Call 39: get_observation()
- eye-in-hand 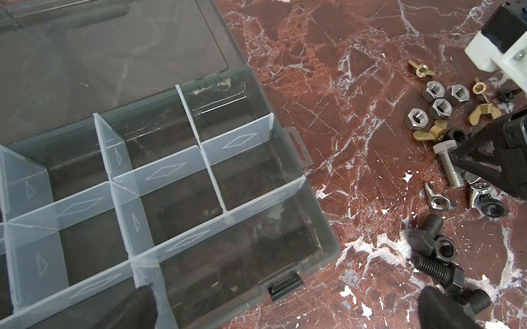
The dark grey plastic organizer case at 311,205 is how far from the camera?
23.8 centimetres.
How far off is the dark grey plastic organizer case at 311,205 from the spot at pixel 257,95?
12.3 centimetres.
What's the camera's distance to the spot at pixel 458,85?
31.4 centimetres.
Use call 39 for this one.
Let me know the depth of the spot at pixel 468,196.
27.9 centimetres.
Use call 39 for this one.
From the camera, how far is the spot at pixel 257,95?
27.9 centimetres.
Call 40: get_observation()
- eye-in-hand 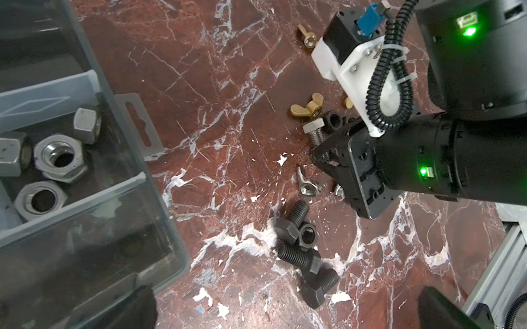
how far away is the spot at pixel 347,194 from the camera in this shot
20.8 centimetres.
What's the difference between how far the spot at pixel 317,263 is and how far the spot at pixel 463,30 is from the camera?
14.9 centimetres.
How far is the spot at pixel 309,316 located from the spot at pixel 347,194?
13.9 centimetres.
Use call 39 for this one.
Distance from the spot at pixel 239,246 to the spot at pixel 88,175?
16.7 centimetres.
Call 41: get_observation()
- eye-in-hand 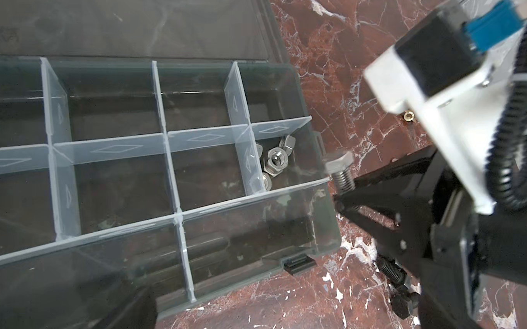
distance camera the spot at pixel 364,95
39.2 centimetres.
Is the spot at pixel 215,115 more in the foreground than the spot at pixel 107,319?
No.
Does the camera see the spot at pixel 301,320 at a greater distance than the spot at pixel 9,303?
Yes.
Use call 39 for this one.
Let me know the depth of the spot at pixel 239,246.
26.2 centimetres.
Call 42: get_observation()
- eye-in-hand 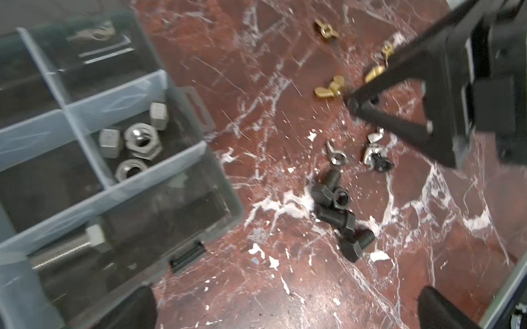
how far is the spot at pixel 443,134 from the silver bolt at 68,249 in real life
26.6 centimetres.
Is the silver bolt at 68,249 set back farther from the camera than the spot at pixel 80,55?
No.
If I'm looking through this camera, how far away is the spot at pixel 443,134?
13.0 centimetres.
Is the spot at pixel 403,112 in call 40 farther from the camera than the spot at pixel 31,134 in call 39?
No.
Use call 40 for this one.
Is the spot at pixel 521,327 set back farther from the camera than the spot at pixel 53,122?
Yes.
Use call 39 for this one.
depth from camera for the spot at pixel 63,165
28.5 centimetres.
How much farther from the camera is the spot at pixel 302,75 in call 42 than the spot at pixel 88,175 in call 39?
4.3 centimetres.
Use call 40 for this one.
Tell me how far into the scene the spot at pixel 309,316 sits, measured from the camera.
27.0 centimetres.
